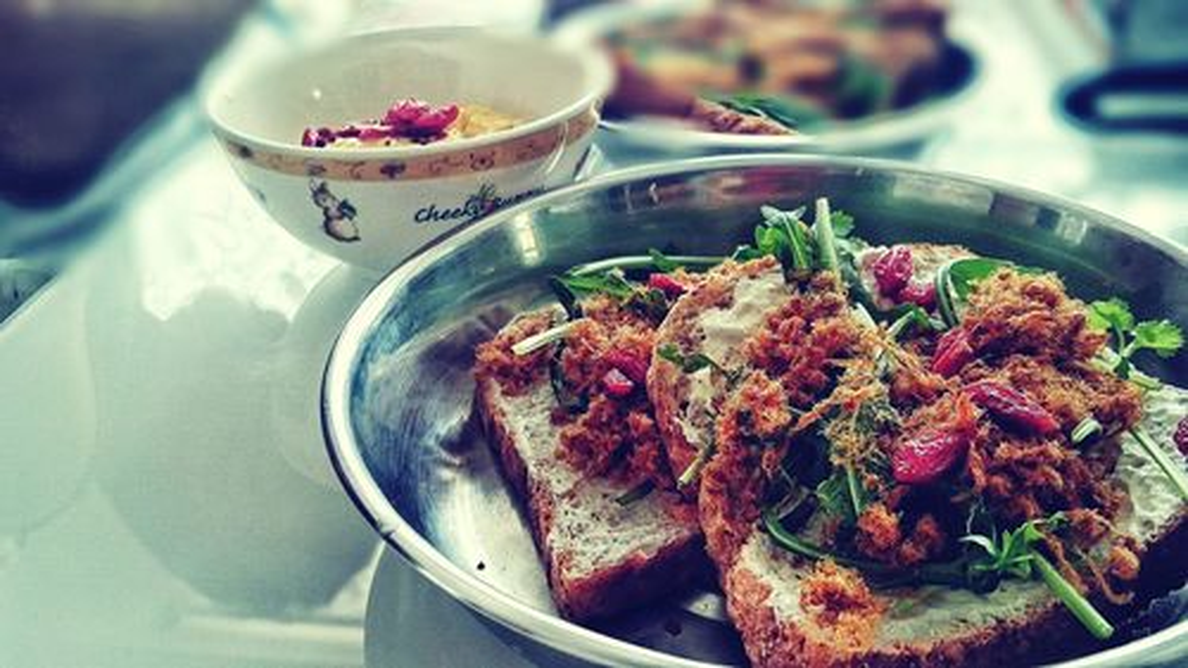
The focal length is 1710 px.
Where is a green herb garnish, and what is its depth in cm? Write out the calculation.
Pixel: (1029, 564)
Edges: (968, 536), (1113, 628)
Apparent size = √((1113 − 968)² + (628 − 536)²) = 172 px
Real size ≈ 3.4 cm
Depth = focal length × real size ÷ apparent size = 1710 × 3.4 ÷ 172 = 33.8 cm
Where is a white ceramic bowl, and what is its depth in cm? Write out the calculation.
Pixel: (405, 177)
Edges: (234, 158), (599, 105)
Apparent size = √((599 − 234)² + (158 − 105)²) = 369 px
Real size ≈ 10.1 cm
Depth = focal length × real size ÷ apparent size = 1710 × 10.1 ÷ 369 = 46.8 cm
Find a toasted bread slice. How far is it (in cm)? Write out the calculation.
Pixel: (730, 329)
Edges: (649, 398), (958, 246)
Apparent size = √((958 − 649)² + (398 − 246)²) = 344 px
Real size ≈ 8.0 cm
Depth = focal length × real size ÷ apparent size = 1710 × 8.0 ÷ 344 = 39.8 cm
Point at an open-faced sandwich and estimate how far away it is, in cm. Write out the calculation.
Pixel: (590, 443)
Edges: (566, 276), (618, 609)
Apparent size = √((618 − 566)² + (609 − 276)²) = 337 px
Real size ≈ 7.8 cm
Depth = focal length × real size ÷ apparent size = 1710 × 7.8 ÷ 337 = 39.6 cm
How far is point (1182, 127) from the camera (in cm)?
58.0
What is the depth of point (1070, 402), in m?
0.367
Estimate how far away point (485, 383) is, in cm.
42.1
